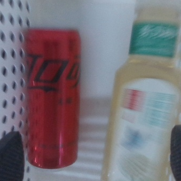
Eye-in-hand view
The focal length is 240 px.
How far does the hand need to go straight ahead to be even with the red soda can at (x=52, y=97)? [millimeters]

108 mm

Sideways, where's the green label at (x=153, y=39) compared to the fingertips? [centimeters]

right: 4.8 cm

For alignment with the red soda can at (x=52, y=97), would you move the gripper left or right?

left

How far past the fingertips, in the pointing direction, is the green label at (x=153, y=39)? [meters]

0.100 m

